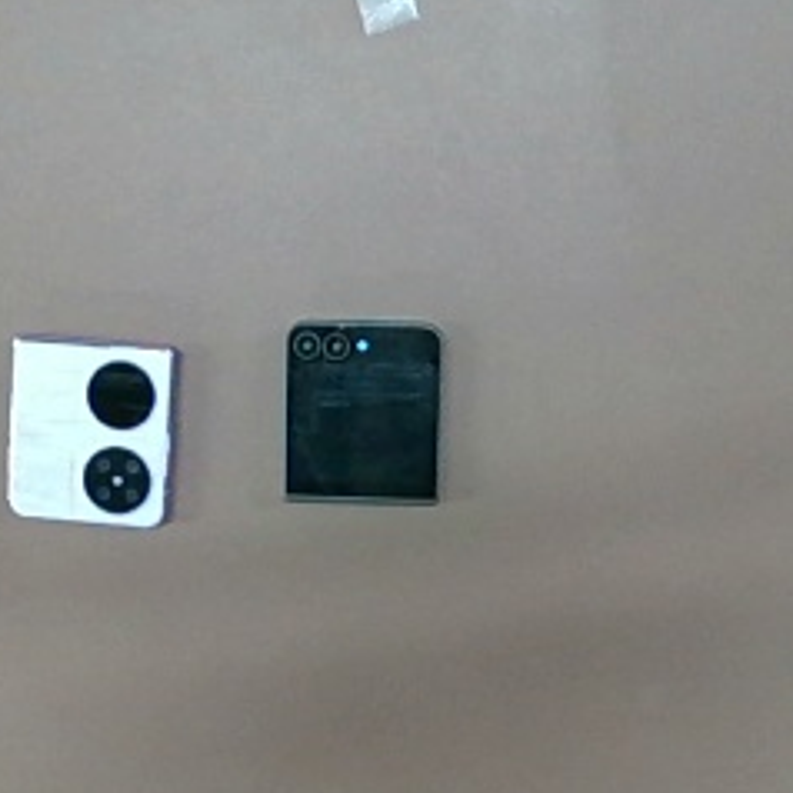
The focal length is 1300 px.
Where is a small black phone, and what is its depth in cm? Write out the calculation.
Position in the image: (361, 411)
Endpoints: (364, 321), (364, 501)
Size in the image = 501 − 321 = 180 px
Real size ≈ 8.4 cm
Distance = focal length × real size ÷ size in the image = 1300 × 8.4 ÷ 180 = 60.7 cm
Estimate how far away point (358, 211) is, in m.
0.589
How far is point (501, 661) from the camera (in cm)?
62.4
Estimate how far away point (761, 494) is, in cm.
60.3
